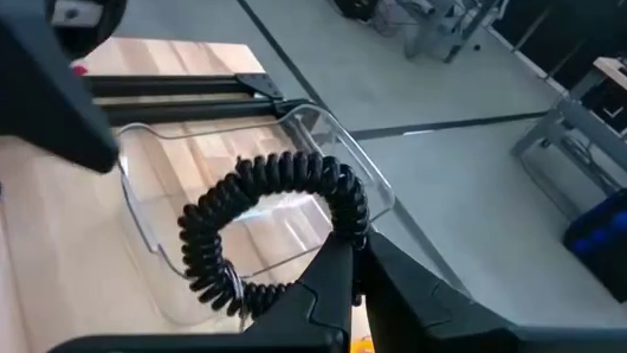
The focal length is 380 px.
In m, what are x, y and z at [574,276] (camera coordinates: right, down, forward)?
(1.554, 0.595, 2.203)

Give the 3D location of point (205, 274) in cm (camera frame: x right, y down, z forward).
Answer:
(-3.1, 2.8, 11.0)

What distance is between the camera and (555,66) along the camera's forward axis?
4.29 meters

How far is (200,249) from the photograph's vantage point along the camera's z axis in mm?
108

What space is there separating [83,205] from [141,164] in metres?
0.08

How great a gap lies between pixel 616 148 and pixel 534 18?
264.3 centimetres

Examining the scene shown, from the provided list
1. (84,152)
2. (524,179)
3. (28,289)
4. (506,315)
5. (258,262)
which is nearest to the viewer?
(84,152)

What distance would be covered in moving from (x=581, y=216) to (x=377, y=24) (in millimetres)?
2364

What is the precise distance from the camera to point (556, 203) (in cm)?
270.2

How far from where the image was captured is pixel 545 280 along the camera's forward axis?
6.830 ft

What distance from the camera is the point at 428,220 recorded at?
6.631 ft

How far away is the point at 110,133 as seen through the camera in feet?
0.37

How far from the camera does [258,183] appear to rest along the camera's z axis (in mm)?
102

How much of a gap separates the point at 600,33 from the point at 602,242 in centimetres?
279.4

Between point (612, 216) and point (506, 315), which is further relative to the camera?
point (612, 216)

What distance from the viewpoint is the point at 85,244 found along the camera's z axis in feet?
1.20

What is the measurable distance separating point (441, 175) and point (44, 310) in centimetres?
228.8

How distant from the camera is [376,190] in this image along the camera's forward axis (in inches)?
17.02

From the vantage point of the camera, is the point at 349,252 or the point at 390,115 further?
the point at 390,115

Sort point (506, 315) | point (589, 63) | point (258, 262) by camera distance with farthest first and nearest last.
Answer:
point (589, 63)
point (506, 315)
point (258, 262)

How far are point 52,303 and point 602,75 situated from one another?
9.927 ft

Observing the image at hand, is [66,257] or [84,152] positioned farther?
[66,257]

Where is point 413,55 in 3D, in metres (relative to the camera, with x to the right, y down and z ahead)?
(0.908, -1.098, 3.484)
